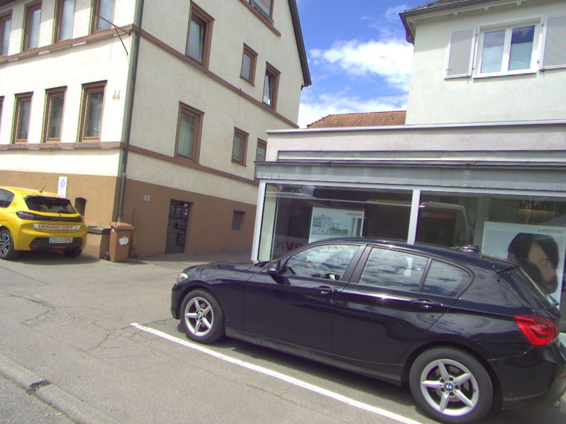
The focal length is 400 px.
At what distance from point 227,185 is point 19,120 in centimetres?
705

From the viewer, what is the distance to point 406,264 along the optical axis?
4.69m

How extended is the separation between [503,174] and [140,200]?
845cm

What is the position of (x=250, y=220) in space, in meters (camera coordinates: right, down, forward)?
(-1.25, 0.30, 15.18)

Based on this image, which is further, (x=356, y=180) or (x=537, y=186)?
(x=356, y=180)

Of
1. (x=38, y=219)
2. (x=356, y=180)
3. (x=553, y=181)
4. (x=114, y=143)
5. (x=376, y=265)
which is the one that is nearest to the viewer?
(x=376, y=265)

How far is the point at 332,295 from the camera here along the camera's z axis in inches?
147

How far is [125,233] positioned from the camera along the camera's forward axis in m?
9.47

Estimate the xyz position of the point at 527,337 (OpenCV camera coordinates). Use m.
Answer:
(1.89, 0.94, 3.17)

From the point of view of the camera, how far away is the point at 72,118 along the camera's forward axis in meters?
11.0

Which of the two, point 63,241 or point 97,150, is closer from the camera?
point 63,241

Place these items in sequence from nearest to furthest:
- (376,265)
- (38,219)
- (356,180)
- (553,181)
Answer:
(376,265) < (553,181) < (356,180) < (38,219)

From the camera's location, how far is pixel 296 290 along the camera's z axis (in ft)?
13.2

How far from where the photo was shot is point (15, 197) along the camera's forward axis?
8.22 meters

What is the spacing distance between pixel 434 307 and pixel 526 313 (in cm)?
67

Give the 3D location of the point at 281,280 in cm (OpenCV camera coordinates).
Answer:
(-2, 69, 416)

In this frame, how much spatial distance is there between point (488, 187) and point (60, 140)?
10892mm

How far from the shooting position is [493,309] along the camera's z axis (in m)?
3.26

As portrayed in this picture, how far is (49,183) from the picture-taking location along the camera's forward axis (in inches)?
445

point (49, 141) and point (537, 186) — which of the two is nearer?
point (537, 186)

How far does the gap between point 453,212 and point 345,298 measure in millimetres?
8691

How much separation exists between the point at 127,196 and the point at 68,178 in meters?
2.14

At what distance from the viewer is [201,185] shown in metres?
12.6
